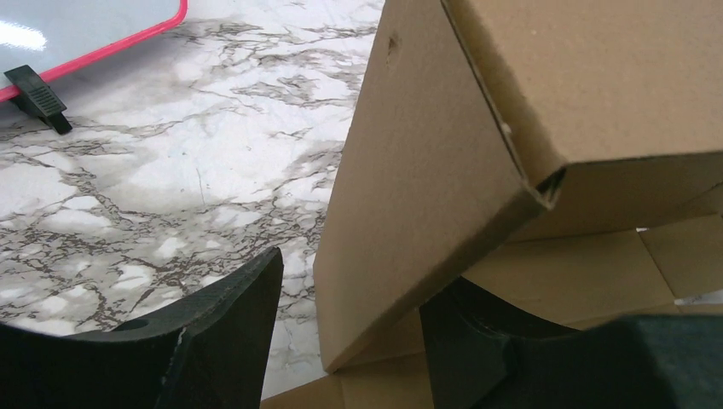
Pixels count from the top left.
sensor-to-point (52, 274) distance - 0.192 m
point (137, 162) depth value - 0.243 m
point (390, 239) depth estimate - 0.094 m
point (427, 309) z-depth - 0.117 m
